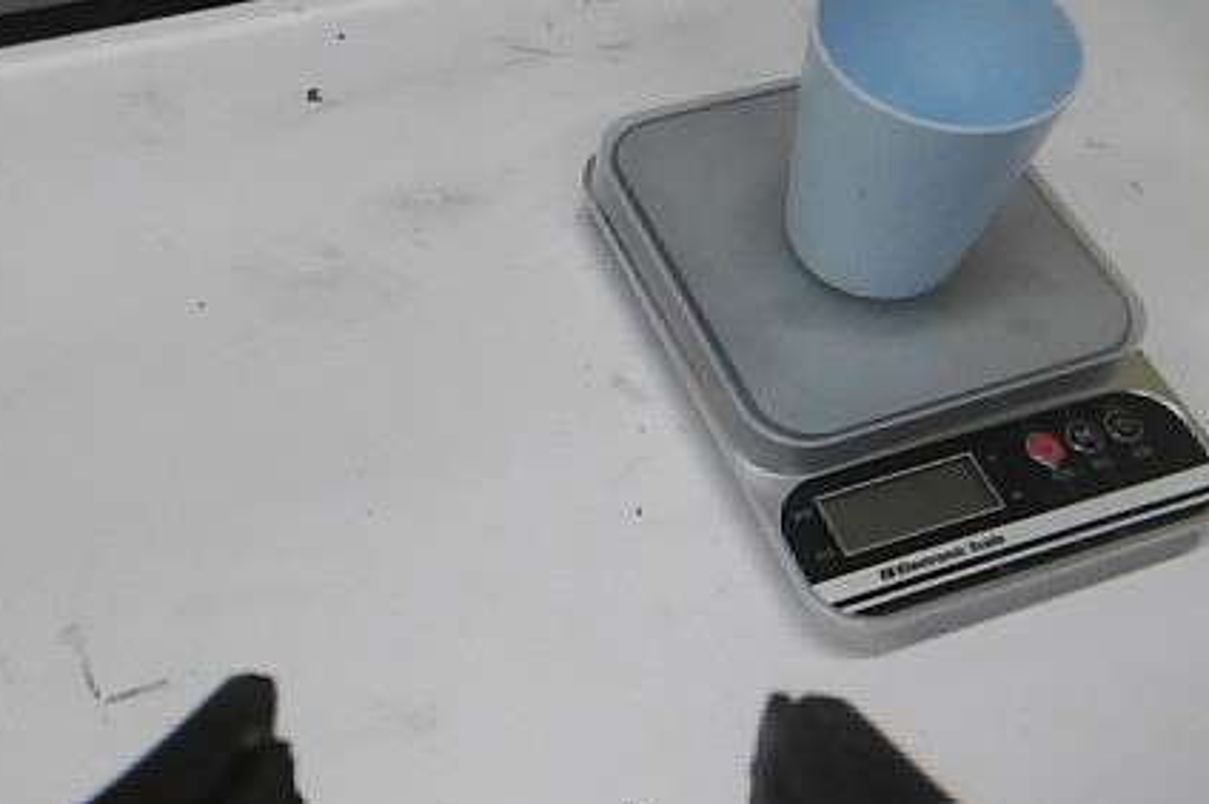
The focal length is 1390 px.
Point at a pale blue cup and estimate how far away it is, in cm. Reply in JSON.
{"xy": [939, 75], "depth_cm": 42.7}
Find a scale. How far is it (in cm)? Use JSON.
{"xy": [953, 454], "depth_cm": 42.9}
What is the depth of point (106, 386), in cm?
44.9
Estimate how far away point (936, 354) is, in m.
0.431
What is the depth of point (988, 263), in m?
0.453
